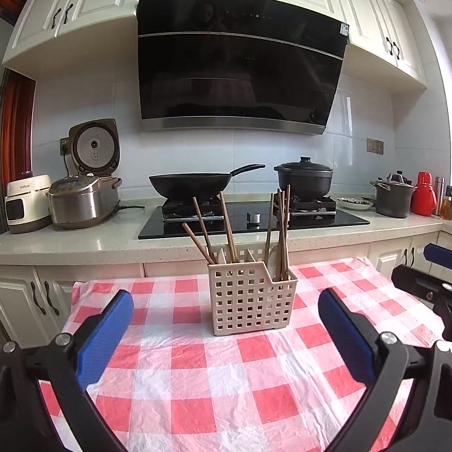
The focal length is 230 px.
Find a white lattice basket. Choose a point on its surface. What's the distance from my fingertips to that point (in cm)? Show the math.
Where the fingertips would meet: pixel (225, 287), depth ≈ 13.1 cm
White lattice basket: pixel (248, 300), depth ≈ 36.7 cm
Forward = object depth - fingertip depth = 36.7 - 13.1 = 23.6 cm
Right of the fingertips ≈ 3.8 cm
Down from the fingertips ≈ 8.7 cm
Straight-line distance = √(forward² + right² + down²) = √(23.6² + 3.8² + 8.7²) = 25.4 cm
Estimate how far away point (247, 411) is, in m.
0.226
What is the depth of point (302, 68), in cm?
78.5
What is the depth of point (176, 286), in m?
0.548
